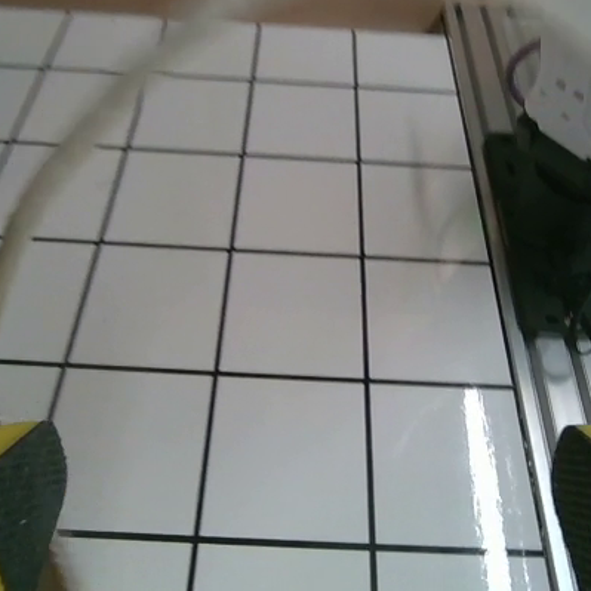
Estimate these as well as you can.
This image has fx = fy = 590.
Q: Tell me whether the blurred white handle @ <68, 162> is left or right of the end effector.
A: left
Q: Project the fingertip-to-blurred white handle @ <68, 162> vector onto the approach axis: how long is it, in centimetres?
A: 39.0
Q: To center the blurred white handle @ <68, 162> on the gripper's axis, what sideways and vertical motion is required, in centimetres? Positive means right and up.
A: [-19.5, -8.5]
